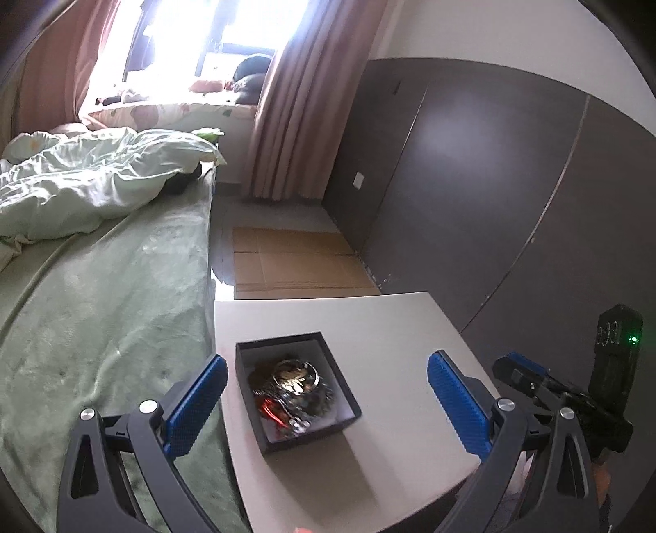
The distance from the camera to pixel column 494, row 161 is 64.0 centimetres.
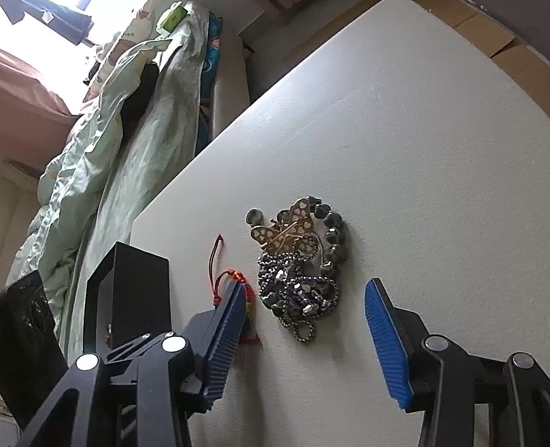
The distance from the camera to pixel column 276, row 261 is 17.7 centimetres.
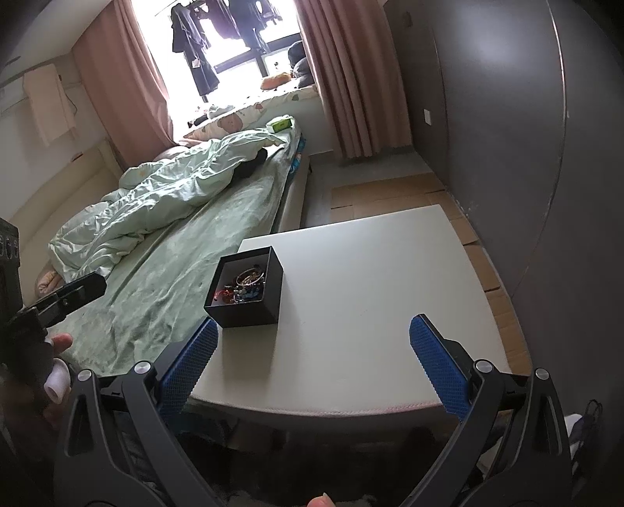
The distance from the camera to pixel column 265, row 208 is 75.0 centimetres.
